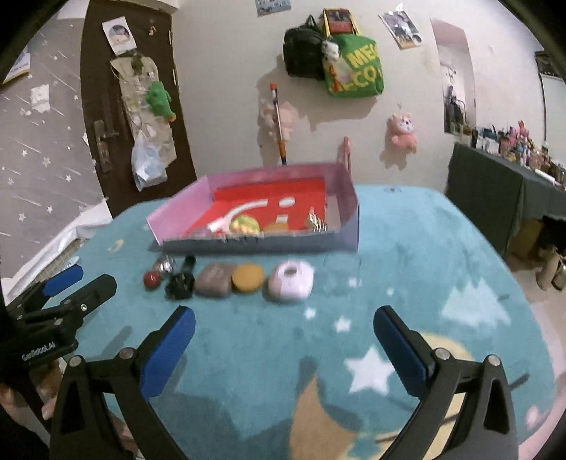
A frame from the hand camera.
1. Can you tell how far point (448, 330) is from the camera in mm? Tell me briefly.
It's 149 millimeters away.
2. Please tell me the depth of point (430, 173) as seen from the camera. Measure in mm. Tell me briefly.
About 1159 millimeters.
3. Given 200 millimeters, is point (259, 363) nearer the camera than that? Reply YES or NO.
YES
4. I want the depth gap: how far behind point (290, 329) is point (160, 289) in mm? Tell me briefly.
Close to 68 millimeters.
5. Do you think point (369, 140) or point (219, 357) is closer to the camera? Tell me briefly.
Point (219, 357) sits closer.
6. How much is the distance from point (219, 357) to point (369, 140) in mm? Tell me briefly.
Just about 1355 millimeters.
